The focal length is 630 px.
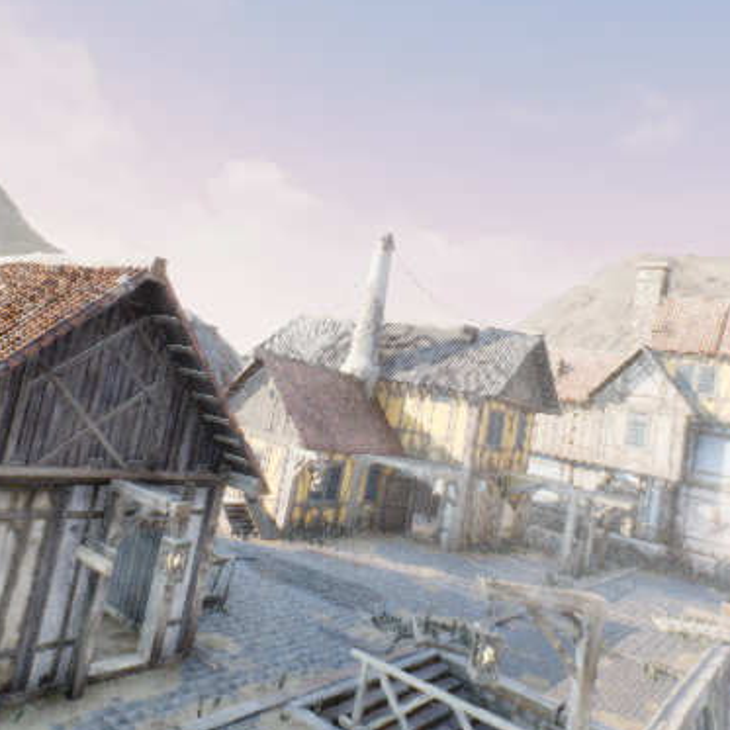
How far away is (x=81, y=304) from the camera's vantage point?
754 centimetres

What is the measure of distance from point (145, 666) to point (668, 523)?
2727 centimetres

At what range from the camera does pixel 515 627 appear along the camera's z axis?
16.5 meters

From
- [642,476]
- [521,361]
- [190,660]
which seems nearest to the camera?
[190,660]

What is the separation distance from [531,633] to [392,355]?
13855 millimetres

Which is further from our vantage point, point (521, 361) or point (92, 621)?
point (521, 361)

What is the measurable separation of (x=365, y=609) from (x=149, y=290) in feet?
32.5

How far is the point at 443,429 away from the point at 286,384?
6.84 meters

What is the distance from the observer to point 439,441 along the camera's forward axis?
25079mm

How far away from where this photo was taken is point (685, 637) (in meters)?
18.5

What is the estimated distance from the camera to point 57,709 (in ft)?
27.4

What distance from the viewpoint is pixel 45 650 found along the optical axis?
28.0 ft

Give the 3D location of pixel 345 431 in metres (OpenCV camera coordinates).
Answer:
(-0.81, 2.42, 23.39)

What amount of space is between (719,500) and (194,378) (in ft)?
91.9

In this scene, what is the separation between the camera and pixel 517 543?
28.0 m

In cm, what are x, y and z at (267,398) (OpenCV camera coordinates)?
(-351, 115, 2194)

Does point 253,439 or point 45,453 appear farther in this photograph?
point 253,439

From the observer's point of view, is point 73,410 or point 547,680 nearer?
point 73,410

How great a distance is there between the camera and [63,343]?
7.87m

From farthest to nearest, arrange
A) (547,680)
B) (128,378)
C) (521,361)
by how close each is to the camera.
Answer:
(521,361) → (547,680) → (128,378)

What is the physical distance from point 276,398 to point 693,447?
20.5m

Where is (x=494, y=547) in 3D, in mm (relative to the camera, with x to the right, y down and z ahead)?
(4959, 7087, 25619)

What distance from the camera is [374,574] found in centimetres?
1848
